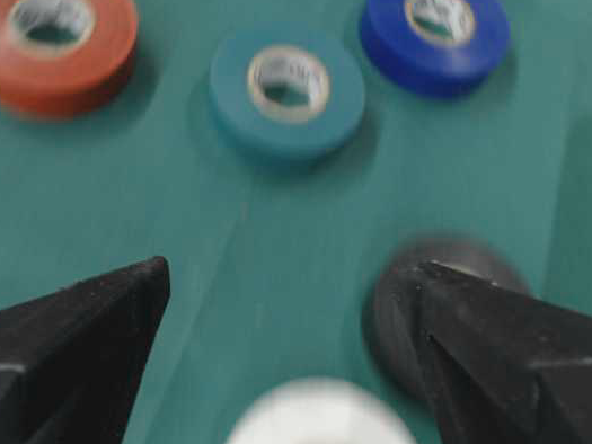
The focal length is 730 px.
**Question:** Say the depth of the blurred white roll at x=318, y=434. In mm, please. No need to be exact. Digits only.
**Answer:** 255

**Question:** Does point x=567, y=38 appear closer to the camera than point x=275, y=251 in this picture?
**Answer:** No

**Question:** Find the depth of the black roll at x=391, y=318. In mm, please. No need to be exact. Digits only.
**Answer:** 283

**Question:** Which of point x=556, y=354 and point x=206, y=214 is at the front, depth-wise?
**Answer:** point x=556, y=354

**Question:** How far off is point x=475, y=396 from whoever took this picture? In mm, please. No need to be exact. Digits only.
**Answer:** 126

